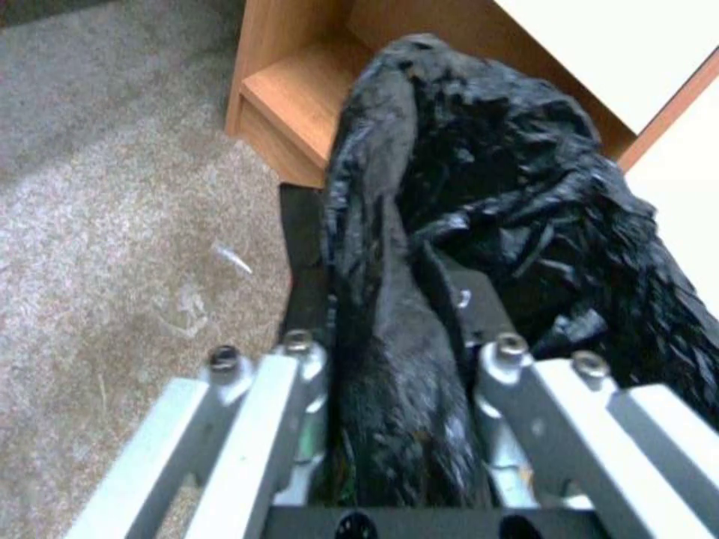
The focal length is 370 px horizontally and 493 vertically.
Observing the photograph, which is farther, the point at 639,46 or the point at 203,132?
the point at 203,132

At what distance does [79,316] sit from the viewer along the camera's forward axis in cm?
31.7

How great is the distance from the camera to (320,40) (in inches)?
22.82

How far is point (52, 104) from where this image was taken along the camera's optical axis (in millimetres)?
397

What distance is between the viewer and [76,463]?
0.272m

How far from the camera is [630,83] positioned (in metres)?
0.290

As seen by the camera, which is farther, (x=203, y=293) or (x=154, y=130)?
(x=154, y=130)

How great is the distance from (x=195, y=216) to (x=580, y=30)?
0.396 meters

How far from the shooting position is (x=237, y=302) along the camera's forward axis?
0.390 metres

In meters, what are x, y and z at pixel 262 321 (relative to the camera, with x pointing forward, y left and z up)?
(0.392, 0.102, -0.042)

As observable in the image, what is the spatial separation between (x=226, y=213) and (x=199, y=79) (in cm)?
18.8

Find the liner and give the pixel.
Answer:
(480, 195)

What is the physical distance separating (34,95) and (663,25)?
0.589 metres

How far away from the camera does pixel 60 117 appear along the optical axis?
39.4 cm

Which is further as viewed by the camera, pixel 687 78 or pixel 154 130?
pixel 154 130

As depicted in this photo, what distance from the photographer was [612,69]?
0.953 feet

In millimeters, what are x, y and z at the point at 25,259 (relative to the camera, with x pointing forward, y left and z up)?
(318, 292, 6)

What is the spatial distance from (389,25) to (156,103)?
38.7cm
